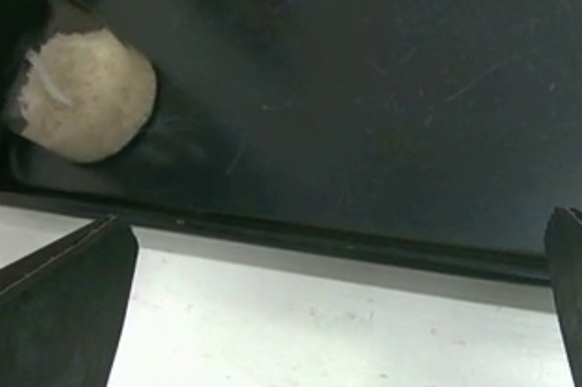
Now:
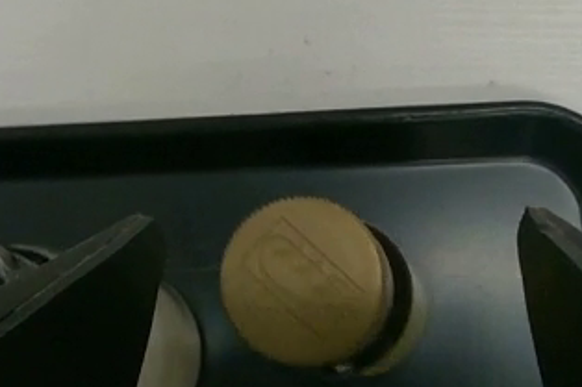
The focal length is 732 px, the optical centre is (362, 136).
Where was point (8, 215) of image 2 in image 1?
out of view
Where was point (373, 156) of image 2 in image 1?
out of view
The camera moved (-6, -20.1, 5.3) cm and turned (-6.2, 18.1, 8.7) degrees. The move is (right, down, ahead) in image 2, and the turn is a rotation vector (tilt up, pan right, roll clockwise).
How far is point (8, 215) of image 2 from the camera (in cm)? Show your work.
Same point in image 1: out of view, so can't triangulate
Depth by eye ≈ 28.4 cm
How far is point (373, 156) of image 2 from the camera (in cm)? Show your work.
Same point in image 1: out of view, so can't triangulate
Depth by eye ≈ 27.6 cm
